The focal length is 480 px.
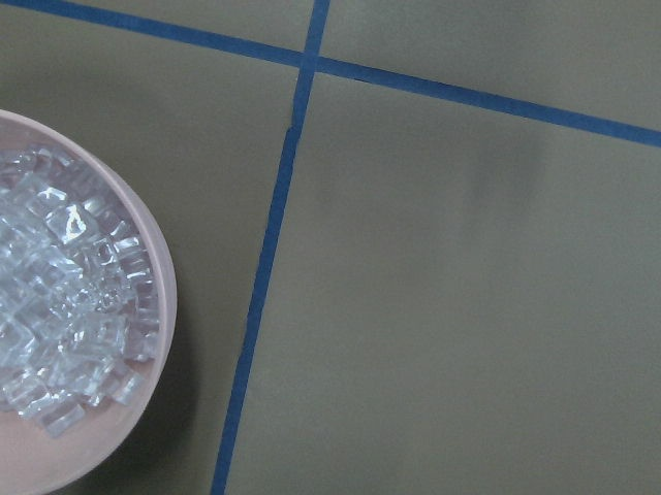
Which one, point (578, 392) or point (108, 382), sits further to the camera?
point (578, 392)

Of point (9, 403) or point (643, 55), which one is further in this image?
point (643, 55)

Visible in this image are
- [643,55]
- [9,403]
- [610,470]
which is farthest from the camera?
[610,470]

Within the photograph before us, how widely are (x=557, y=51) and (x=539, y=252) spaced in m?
0.13

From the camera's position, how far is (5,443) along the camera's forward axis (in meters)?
0.28

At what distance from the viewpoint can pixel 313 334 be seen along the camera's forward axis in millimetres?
331

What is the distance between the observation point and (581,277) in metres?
0.33

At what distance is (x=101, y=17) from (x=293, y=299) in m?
0.23

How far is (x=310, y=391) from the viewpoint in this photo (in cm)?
33.5

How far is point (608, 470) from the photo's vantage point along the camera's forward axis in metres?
0.34

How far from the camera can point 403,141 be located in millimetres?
319

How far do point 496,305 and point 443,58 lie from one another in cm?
17.0

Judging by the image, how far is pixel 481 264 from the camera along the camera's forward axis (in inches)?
12.80

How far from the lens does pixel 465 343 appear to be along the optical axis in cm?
33.0

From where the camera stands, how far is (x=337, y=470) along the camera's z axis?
1.113 feet

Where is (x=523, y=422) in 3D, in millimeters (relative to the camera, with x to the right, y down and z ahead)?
(134, 124, 334)

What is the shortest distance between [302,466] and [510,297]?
7.42 inches

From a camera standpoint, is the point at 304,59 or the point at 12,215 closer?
the point at 12,215

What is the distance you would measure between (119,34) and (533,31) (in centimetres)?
27.2

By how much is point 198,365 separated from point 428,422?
0.17 metres

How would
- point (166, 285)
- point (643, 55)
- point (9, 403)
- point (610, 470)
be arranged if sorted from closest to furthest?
1. point (166, 285)
2. point (9, 403)
3. point (643, 55)
4. point (610, 470)

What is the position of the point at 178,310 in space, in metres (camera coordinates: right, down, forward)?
(-0.107, 0.045, 0.332)

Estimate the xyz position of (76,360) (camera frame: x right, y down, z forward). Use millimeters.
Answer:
(-149, 67, 279)
